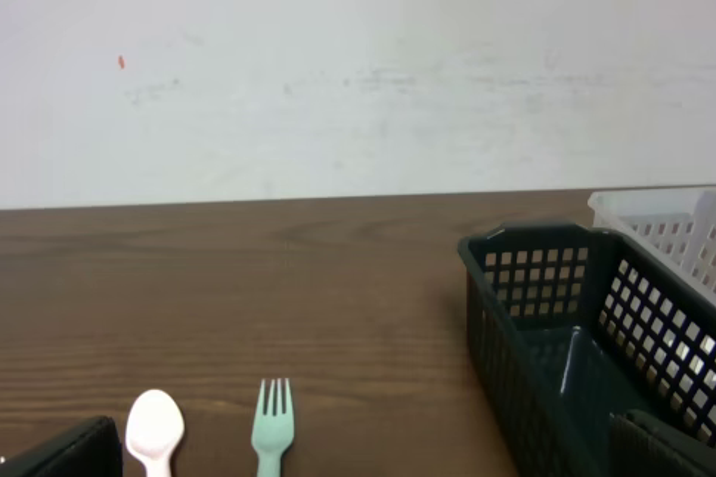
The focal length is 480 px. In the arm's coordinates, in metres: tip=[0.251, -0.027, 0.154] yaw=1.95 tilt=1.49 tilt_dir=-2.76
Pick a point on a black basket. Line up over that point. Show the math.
Black basket: pixel (600, 340)
Going straight down, the gripper lands: below the picture
Gap right in the picture ~ 0.172 m
Gap up in the picture ~ 0.222 m
Picture right, in the arm's axes = (cos(yaw), sin(yaw)) = (cos(1.95), sin(1.95)) = (-0.370, 0.929)
Picture up, in the arm's axes = (-sin(yaw), cos(yaw)) = (-0.929, -0.370)
Move = gap right * picture right + gap up * picture up = 0.172 * (-0.370, 0.929) + 0.222 * (-0.929, -0.370) = (-0.270, 0.078) m
Target = tip + move = (0.251, -0.027) + (-0.270, 0.078) = (-0.019, 0.051) m
Distance to move = sqrt((-0.270)**2 + 0.078**2) = 0.281 m
Lined up to begin with (within 0.02 m)? 0.281 >= 0.02, so no
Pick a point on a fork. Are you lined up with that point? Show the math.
Fork: pixel (272, 440)
Going straight down, the gripper lands: below the picture
Gap right in the picture ~ -0.061 m
Gap up in the picture ~ 0.131 m
Picture right, in the arm's axes = (cos(yaw), sin(yaw)) = (cos(1.95), sin(1.95)) = (-0.370, 0.929)
Picture up, in the arm's axes = (-sin(yaw), cos(yaw)) = (-0.929, -0.370)
Move = gap right * picture right + gap up * picture up = -0.061 * (-0.370, 0.929) + 0.131 * (-0.929, -0.370) = (-0.099, -0.105) m
Target = tip + move = (0.251, -0.027) + (-0.099, -0.105) = (0.152, -0.132) m
Distance to move = sqrt((-0.099)**2 + (-0.105)**2) = 0.144 m
Lined up (within 0.02 m)? 0.144 >= 0.02, so no
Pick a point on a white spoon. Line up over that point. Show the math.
White spoon: pixel (157, 423)
Going straight down, the gripper lands: below the picture
Gap right in the picture ~ -0.135 m
Gap up in the picture ~ 0.142 m
Picture right, in the arm's axes = (cos(yaw), sin(yaw)) = (cos(1.95), sin(1.95)) = (-0.370, 0.929)
Picture up, in the arm's axes = (-sin(yaw), cos(yaw)) = (-0.929, -0.370)
Move = gap right * picture right + gap up * picture up = -0.135 * (-0.370, 0.929) + 0.142 * (-0.929, -0.370) = (-0.082, -0.178) m
Target = tip + move = (0.251, -0.027) + (-0.082, -0.178) = (0.169, -0.205) m
Distance to move = sqrt((-0.082)**2 + (-0.178)**2) = 0.196 m
Lined up to begin with (within 0.02 m)? 0.196 >= 0.02, so no
